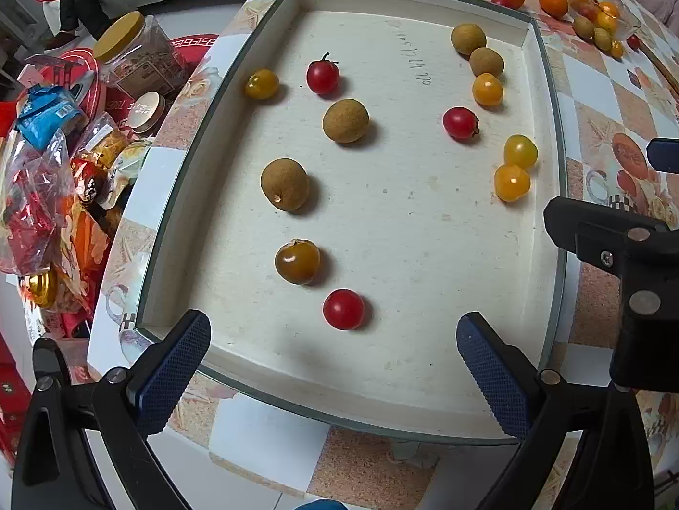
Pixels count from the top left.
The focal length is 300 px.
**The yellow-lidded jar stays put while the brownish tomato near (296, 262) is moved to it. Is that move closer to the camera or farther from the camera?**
farther

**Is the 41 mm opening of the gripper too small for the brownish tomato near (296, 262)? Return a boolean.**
False

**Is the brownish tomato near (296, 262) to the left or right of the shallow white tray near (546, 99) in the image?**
left

